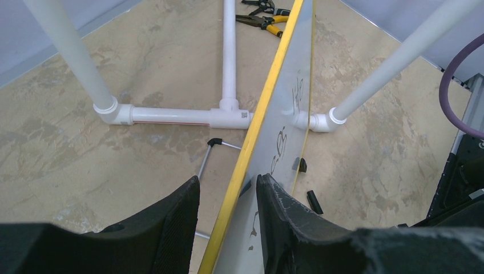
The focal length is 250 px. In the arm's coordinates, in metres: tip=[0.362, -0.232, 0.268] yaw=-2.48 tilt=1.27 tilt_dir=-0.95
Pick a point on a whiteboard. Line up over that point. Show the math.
Whiteboard: pixel (239, 248)
Where the gripper would land: (232, 179)
Offset right in the image ≈ 0.008 m
Offset up in the image ≈ -0.038 m
Image right, in the arm's axes = (cos(yaw), sin(yaw)) = (cos(-2.48), sin(-2.48)) = (-0.789, -0.614)
Image up, in the arm's axes = (-sin(yaw), cos(yaw)) = (0.614, -0.789)
Move = offset right · image right + offset up · image up = 0.008 · (-0.789, -0.614) + (-0.038) · (0.614, -0.789) = (-0.030, 0.025) m
Target = tip + move = (0.362, -0.232) + (-0.030, 0.025) = (0.332, -0.207) m
Length of the move = √((-0.030)² + 0.025²) = 0.039 m
Lined up already (within 0.02 m)? 0.039 ≥ 0.02, so no
